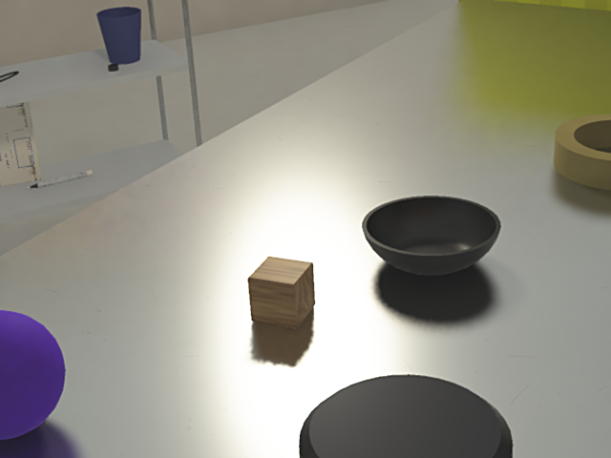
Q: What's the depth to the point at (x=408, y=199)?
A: 734 millimetres
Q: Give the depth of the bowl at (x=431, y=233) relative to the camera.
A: 731 millimetres
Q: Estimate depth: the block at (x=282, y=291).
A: 628 millimetres
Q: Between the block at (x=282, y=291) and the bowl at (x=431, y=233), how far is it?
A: 148 millimetres
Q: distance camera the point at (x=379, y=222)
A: 721 millimetres
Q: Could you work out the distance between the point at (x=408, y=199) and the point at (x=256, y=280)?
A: 152 millimetres
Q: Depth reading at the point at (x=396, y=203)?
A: 731 millimetres
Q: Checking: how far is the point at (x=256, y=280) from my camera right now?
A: 632 millimetres
